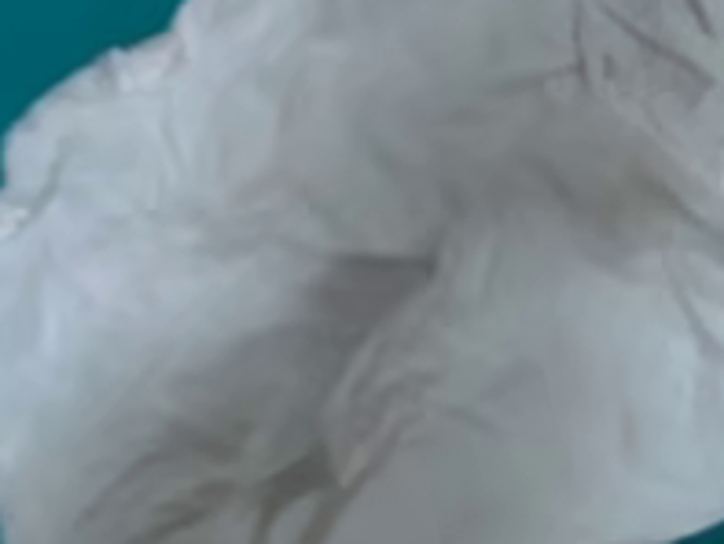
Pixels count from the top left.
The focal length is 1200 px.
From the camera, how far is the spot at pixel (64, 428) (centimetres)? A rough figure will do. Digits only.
17
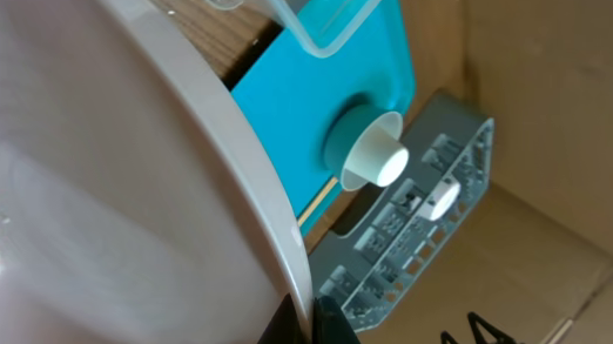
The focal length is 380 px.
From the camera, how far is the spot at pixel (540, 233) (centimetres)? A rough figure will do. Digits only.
107
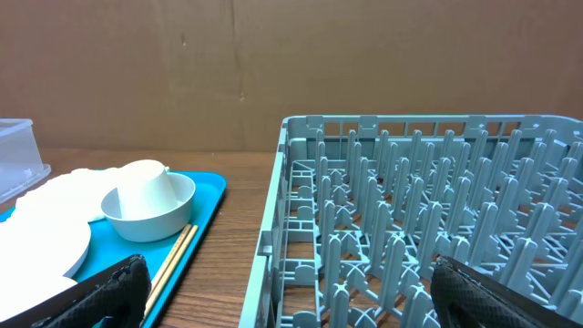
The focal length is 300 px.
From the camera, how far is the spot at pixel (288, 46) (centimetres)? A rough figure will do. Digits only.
55
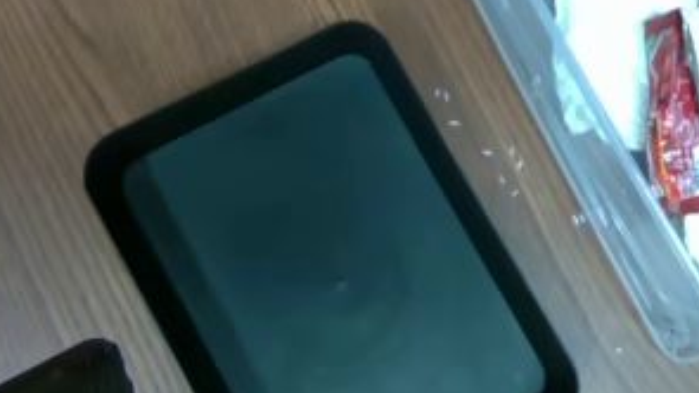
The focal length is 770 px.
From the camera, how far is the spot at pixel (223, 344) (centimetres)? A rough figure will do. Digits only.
48
